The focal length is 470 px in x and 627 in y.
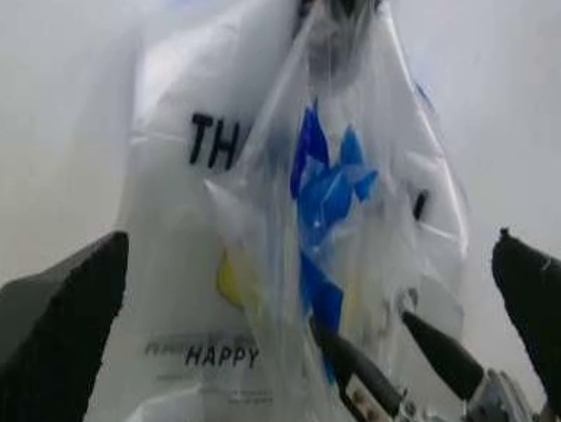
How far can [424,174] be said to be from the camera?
40.9cm

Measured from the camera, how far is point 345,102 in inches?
16.35

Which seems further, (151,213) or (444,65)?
(444,65)

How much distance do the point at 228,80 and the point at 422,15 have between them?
0.687 feet

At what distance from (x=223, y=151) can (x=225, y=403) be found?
0.595 ft

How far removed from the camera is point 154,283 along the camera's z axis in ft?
1.195

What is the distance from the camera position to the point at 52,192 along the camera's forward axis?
0.384 metres

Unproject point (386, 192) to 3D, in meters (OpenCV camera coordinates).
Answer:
(0.093, -0.012, 0.417)

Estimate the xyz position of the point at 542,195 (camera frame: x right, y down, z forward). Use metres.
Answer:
(0.316, -0.014, 0.575)

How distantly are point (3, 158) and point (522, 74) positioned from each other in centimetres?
50.2

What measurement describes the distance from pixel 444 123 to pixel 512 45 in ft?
0.300

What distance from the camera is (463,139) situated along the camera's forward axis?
0.510m

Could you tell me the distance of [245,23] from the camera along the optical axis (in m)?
0.350

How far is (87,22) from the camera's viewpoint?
0.360 metres

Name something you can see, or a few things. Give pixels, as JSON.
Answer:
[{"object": "bag", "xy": [302, 376]}]

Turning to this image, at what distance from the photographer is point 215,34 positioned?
336mm

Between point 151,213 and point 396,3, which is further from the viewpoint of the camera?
point 396,3
